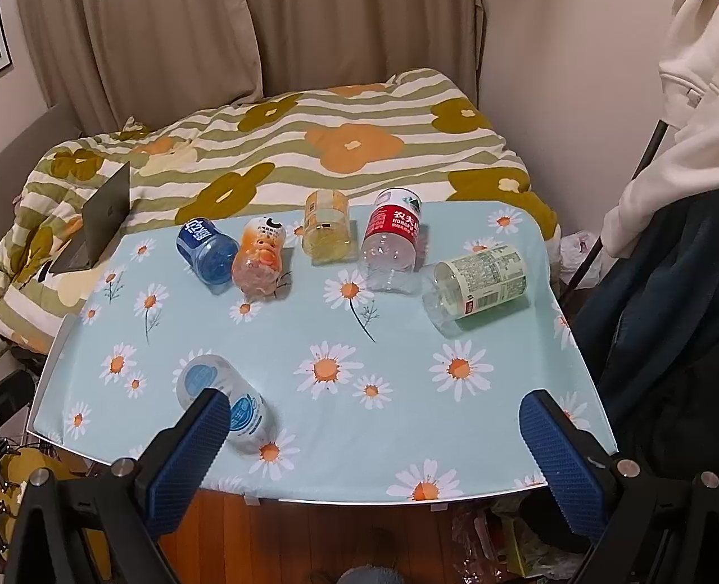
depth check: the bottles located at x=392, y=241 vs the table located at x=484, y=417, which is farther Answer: bottles
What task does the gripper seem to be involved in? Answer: Picking up or sorting plastic bottles
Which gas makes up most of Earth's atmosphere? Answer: Nitrogen
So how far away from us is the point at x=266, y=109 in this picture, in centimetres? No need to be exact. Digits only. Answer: 122
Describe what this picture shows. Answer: Two gripper fingers reach toward a table with a pale blue daisy-print cover and several plastic bottles on it, with a bed covered in striped floral bedding behind.
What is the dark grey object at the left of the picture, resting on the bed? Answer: It is an open laptop.
